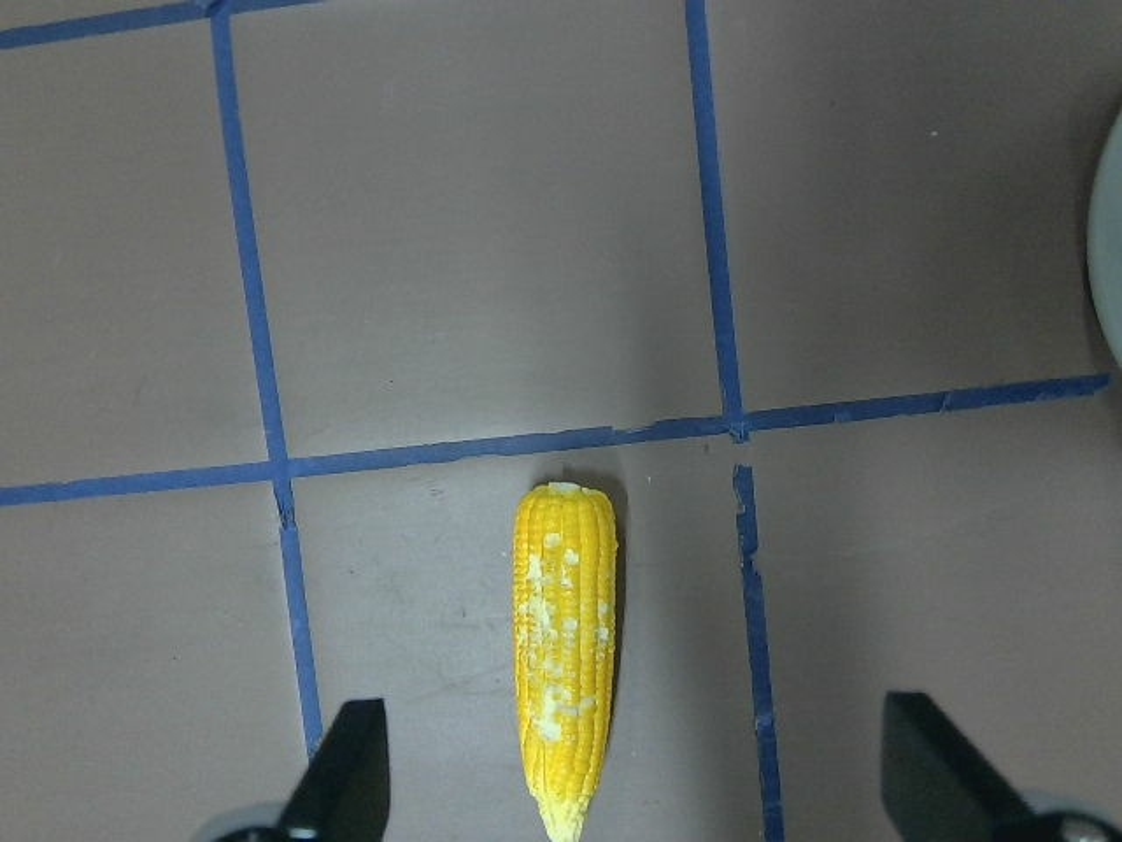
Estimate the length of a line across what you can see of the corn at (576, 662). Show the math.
Real size ≈ 4.7 cm
Edges: (514, 661), (613, 663)
Apparent size = √((613 − 514)² + (663 − 661)²) = 99 px
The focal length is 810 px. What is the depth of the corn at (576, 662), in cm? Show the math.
Depth = focal length × real size / apparent size = 810 × 4.7 / 99 = 38.5 cm
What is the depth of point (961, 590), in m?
0.413
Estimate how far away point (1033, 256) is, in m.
0.398
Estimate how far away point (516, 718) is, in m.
0.433
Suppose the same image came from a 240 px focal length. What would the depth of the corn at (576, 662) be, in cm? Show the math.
Depth = focal length × real size / apparent size = 240 × 4.7 / 99 = 11.4 cm
